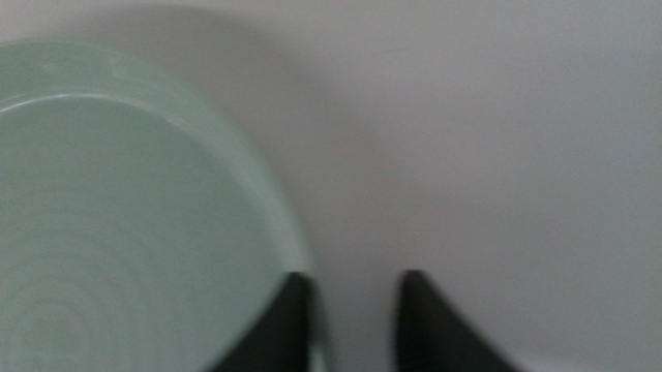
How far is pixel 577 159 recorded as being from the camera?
11.5 centimetres

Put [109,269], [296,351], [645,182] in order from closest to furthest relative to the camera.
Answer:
[296,351]
[645,182]
[109,269]

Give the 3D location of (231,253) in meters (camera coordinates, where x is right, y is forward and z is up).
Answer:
(-0.025, 0.127, -0.018)

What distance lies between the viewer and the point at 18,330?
0.464 ft

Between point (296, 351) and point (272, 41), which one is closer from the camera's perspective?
point (296, 351)

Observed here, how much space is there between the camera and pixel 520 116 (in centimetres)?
12.0

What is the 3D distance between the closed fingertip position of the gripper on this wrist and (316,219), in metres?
0.026

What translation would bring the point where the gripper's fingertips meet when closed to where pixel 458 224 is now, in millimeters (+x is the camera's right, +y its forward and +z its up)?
(27, 0, 23)

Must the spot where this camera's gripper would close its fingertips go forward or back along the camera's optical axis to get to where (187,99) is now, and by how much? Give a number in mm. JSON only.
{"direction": "forward", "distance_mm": 18}

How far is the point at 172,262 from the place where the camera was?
0.130 meters

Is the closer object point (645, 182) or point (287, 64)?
point (645, 182)

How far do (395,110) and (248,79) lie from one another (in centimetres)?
4.5

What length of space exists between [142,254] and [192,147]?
3.3 cm

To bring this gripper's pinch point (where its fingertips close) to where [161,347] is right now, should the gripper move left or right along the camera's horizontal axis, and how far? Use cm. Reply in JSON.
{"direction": "left", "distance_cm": 5.2}

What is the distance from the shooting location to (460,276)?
0.117 m

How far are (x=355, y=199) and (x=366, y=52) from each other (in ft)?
0.142

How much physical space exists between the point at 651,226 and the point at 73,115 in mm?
159

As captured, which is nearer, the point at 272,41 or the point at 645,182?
the point at 645,182

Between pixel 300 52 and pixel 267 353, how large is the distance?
9.0 cm

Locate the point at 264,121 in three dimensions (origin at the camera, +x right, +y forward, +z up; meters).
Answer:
(-0.017, 0.136, 0.020)

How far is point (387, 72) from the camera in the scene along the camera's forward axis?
0.429 feet

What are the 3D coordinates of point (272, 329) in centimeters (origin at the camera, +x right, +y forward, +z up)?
(-1.0, 8.8, -2.7)

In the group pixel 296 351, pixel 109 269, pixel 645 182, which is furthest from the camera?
pixel 109 269

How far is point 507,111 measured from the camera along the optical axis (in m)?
0.121

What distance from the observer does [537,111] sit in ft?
0.389

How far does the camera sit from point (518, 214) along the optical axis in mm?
116

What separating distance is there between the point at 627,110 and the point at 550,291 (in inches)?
1.91
